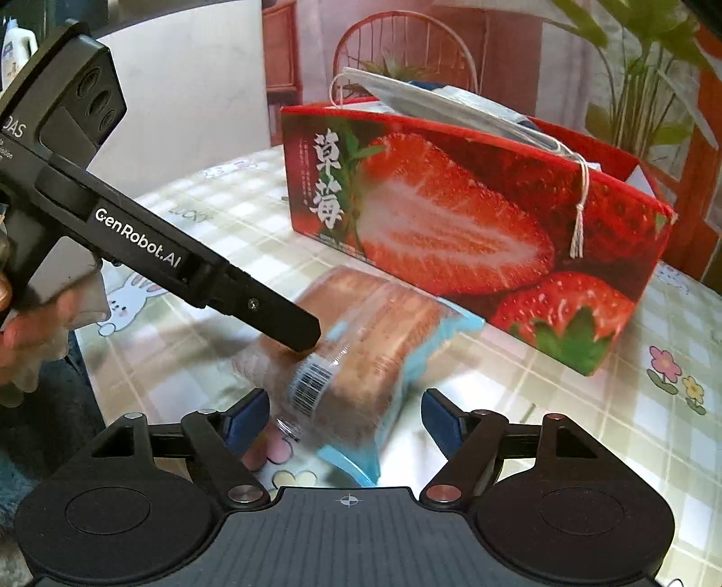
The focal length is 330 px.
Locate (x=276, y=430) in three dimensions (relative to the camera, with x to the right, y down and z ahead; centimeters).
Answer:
(-3.6, 6.3, 17.5)

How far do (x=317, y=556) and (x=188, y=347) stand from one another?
0.706 feet

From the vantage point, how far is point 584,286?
164 mm

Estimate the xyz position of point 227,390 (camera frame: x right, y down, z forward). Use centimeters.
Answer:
(-7.2, 4.7, 19.8)

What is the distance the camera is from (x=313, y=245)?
0.325 meters

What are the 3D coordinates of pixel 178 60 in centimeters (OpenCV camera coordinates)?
(-58.7, -91.0, 83.5)

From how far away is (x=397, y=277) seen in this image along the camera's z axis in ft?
0.901

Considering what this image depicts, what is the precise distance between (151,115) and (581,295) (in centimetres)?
133.5

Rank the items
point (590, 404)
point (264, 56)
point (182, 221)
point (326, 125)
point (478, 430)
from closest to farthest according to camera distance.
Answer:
point (478, 430)
point (590, 404)
point (326, 125)
point (182, 221)
point (264, 56)

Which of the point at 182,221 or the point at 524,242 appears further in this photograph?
the point at 182,221

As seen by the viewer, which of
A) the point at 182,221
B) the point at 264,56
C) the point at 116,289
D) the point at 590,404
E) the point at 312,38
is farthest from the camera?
the point at 264,56

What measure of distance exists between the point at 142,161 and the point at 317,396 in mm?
1288

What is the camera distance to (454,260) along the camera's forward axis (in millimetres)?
226

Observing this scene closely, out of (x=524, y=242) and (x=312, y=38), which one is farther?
(x=312, y=38)

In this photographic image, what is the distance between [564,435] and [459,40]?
700 millimetres

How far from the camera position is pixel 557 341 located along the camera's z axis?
0.195 m

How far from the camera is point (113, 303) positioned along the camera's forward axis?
0.271m

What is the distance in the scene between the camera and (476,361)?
0.685 feet

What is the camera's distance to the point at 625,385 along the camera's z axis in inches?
7.07

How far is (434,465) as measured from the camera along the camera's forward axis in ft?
0.520

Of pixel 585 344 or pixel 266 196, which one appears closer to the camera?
pixel 585 344

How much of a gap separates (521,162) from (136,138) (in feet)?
4.237

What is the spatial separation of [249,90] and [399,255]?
3.769 ft
